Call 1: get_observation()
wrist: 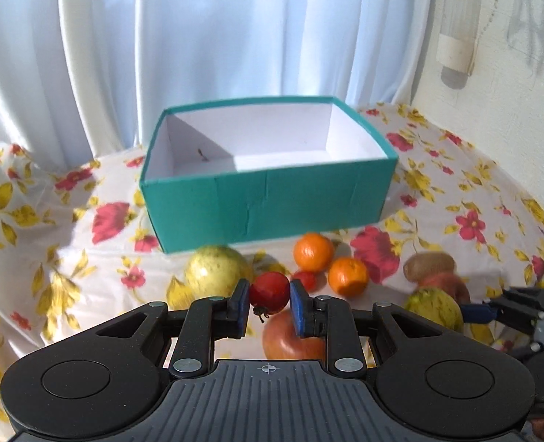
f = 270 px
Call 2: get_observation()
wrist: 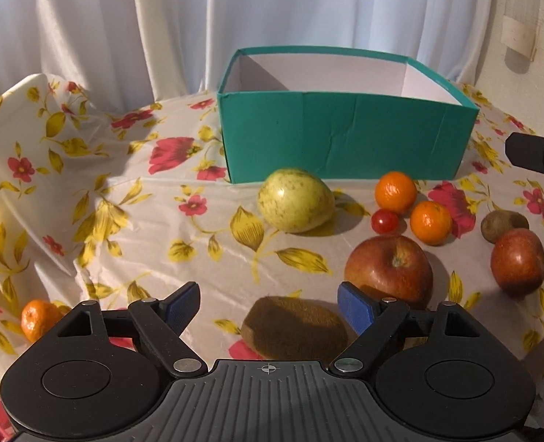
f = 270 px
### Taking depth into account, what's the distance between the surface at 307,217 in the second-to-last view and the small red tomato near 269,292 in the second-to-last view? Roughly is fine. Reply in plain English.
Around 0.19 metres.

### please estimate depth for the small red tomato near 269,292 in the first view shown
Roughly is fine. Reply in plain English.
The small red tomato near 269,292 in the first view shown sits about 0.14 metres away.

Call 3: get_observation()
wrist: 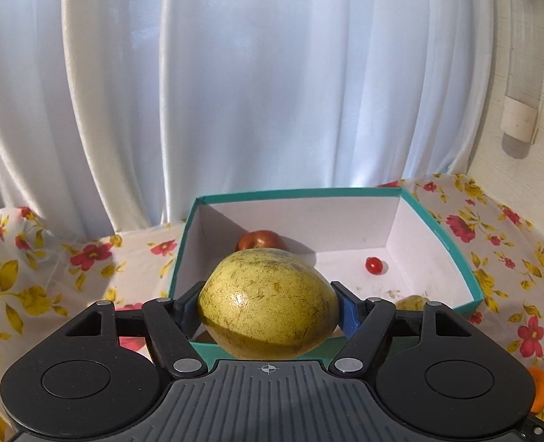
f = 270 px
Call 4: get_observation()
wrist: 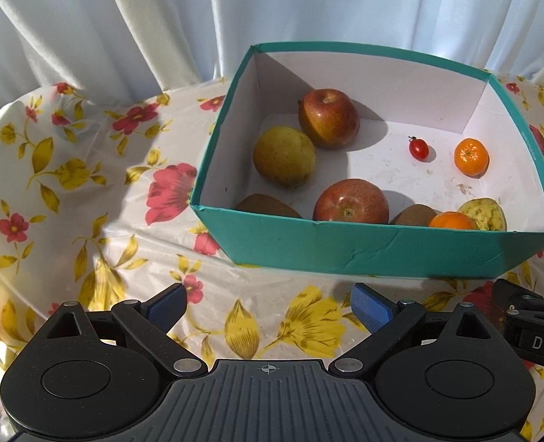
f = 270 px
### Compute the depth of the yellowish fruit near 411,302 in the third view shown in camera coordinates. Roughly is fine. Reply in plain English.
0.26 metres, roughly.

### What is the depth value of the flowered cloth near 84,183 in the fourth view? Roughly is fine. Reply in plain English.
Depth: 0.32 metres.

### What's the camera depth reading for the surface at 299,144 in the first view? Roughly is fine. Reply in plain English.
It's roughly 0.48 metres from the lens.

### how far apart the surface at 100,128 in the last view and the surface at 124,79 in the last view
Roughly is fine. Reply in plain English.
Straight line: 0.11 metres.

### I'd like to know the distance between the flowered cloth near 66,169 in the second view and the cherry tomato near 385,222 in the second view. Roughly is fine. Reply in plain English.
About 0.42 metres.

